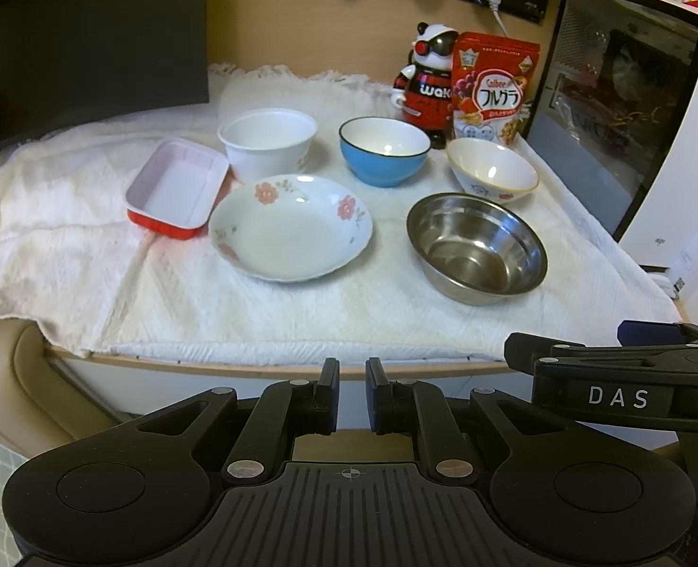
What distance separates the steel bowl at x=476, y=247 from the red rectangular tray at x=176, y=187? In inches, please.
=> 16.6 inches
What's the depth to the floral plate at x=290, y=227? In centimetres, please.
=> 44.0 centimetres
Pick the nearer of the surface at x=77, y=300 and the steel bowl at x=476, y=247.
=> The surface at x=77, y=300
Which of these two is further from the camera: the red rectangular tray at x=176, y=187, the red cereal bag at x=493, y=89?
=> The red cereal bag
